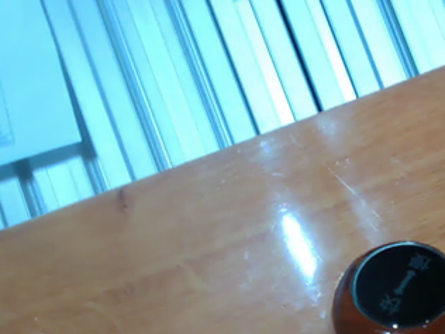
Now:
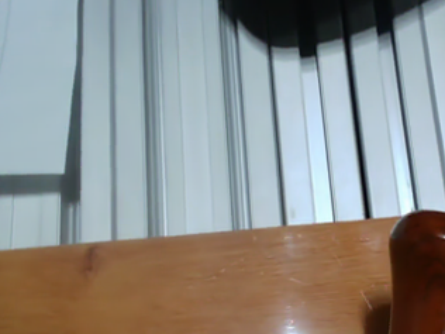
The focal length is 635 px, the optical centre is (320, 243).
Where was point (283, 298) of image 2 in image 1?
[273, 189]
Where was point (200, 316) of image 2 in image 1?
[216, 219]
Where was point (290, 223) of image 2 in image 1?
[262, 130]
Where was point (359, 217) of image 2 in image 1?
[313, 111]
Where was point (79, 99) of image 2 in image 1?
[67, 75]
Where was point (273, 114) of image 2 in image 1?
[223, 45]
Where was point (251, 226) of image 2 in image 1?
[233, 141]
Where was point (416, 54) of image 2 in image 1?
out of view
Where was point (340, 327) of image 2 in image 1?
[320, 199]
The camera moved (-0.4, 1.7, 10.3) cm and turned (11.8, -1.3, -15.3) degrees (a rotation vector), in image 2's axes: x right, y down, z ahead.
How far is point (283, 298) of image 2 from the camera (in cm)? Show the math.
Same point in image 1: (273, 189)
Lens distortion: small
With the camera's turn undone = (273, 189) rotated by (-11.8, 1.3, 15.3) degrees = (286, 310)
Disparity in y = 310 - 298 = 12 px
Pixels from centre = 310 - 243 = 67 px
Depth = (focal length * move down - pixels from centre * move ahead) / disparity = (635 * 1.7 - 67 * 10.3) / 12 = (1079.5 - 690.1) / 12 = 389.4 / 12 = 32.4 cm
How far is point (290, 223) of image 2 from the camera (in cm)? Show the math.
Same point in image 1: (262, 130)
Lens distortion: small
With the camera's turn undone = (262, 130) rotated by (-11.8, 1.3, 15.3) degrees = (291, 251)
Disparity in y = 251 - 223 = 28 px
Pixels from centre = 251 - 243 = 8 px
Depth = (focal length * move down - pixels from centre * move ahead) / disparity = (635 * 1.7 - 8 * 10.3) / 28 = (1079.5 - 82.4) / 28 = 997.1 / 28 = 35.6 cm
